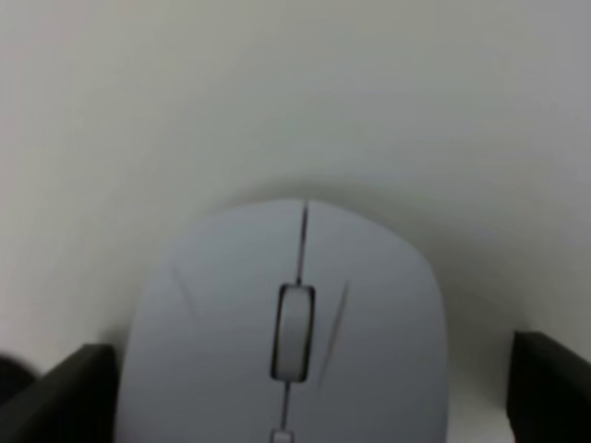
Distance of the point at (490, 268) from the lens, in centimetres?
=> 11.9cm
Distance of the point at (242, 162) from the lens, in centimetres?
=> 11.4cm
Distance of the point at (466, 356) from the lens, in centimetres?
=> 12.3cm
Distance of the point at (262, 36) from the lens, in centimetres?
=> 10.9cm
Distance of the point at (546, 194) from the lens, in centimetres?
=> 11.6cm
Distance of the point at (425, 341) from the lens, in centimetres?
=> 9.7cm
